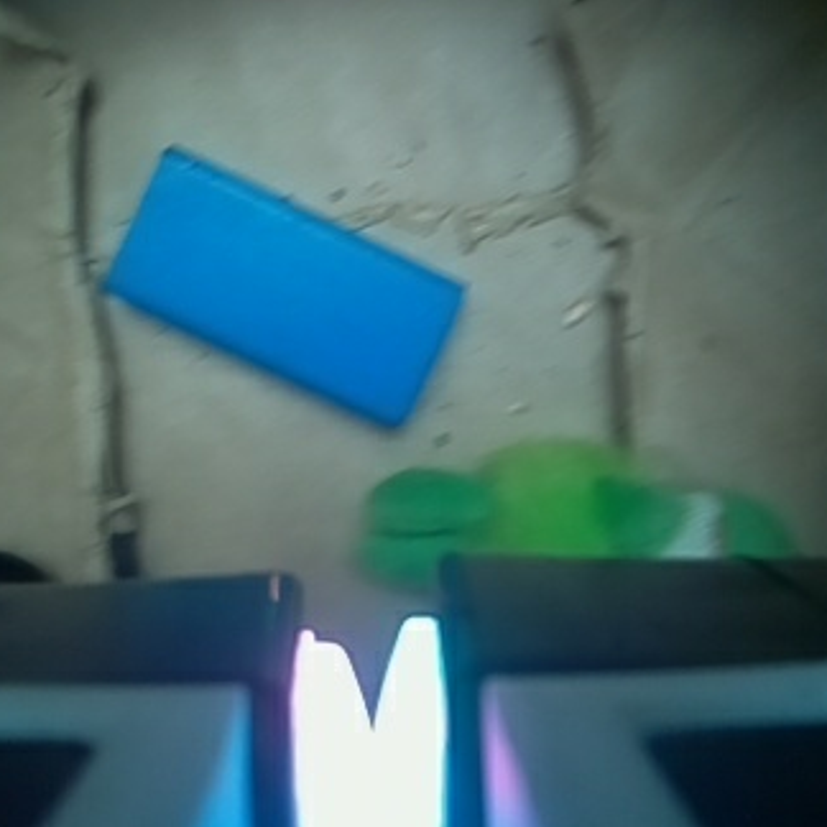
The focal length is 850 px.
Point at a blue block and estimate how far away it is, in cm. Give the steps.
Location: (230, 261)
Endpoints: (135, 218), (435, 360)
Apparent size = √((435 - 135)² + (360 - 218)²) = 332 px
Actual size ≈ 6.3 cm
Depth = focal length · actual size / apparent size = 850 · 6.3 / 332 = 16.1 cm
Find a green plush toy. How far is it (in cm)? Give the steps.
Location: (555, 496)
Endpoints: (365, 523), (727, 492)
Apparent size = √((727 - 365)² + (523 - 492)²) = 363 px
Actual size ≈ 7.0 cm
Depth = focal length · actual size / apparent size = 850 · 7.0 / 363 = 16.4 cm
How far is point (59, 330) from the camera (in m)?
0.174
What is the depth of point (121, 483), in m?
0.175
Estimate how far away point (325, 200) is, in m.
0.174
